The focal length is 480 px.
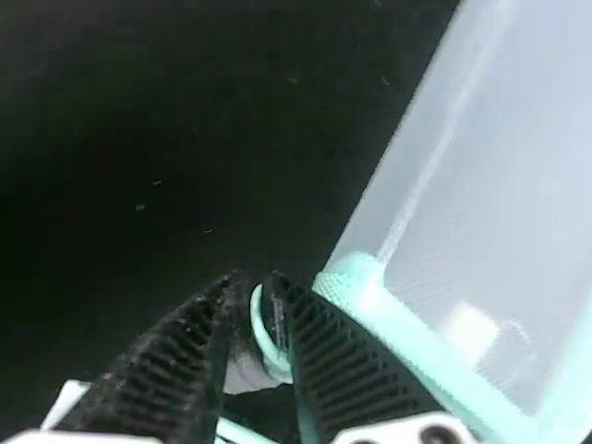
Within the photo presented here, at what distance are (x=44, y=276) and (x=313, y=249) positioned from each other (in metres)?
0.100

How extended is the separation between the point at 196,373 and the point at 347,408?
1.18 inches

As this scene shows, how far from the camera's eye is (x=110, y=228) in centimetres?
17.7

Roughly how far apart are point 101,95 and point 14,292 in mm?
78

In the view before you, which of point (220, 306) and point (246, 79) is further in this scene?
point (246, 79)

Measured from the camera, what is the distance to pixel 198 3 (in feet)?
0.595

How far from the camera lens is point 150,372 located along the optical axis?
0.092 metres

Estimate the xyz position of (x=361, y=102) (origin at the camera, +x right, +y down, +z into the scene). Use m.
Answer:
(0.027, -0.049, 0.195)

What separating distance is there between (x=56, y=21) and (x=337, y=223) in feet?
0.419

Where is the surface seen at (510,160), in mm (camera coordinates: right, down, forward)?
(86, -25, 193)

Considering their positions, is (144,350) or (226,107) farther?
(226,107)

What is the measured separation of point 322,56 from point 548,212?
11.1 cm

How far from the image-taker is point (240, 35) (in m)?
0.185

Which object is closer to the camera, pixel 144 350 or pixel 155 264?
pixel 144 350

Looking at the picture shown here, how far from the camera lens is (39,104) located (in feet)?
0.564

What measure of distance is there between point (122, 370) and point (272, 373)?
0.162 feet

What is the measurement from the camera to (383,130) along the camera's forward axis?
19.7 centimetres

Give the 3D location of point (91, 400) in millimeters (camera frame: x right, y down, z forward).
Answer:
(-36, 31, 83)

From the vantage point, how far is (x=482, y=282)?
192 mm

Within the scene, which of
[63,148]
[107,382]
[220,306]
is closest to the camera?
[107,382]

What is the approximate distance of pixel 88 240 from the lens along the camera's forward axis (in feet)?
0.577

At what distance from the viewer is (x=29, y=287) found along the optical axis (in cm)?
17.2

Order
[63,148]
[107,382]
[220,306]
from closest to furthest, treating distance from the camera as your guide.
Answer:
[107,382] < [220,306] < [63,148]
